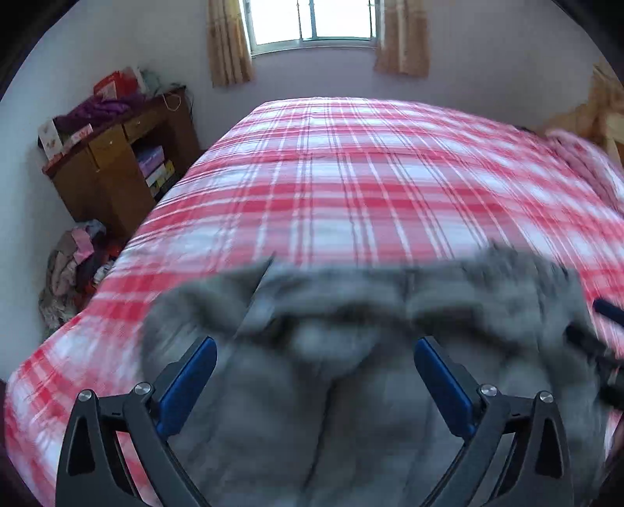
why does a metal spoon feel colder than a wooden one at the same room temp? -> Metal conducts heat away from your hand faster than wood does.
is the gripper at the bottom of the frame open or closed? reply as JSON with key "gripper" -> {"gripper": "open"}
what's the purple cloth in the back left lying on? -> The brown wooden desk
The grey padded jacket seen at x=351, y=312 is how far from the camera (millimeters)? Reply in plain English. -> Depth: 167 mm.
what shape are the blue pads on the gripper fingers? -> They look like flat, elongated rectangles.
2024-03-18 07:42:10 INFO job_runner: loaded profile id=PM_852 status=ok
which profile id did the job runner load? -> The job runner loaded profile id PM_852.
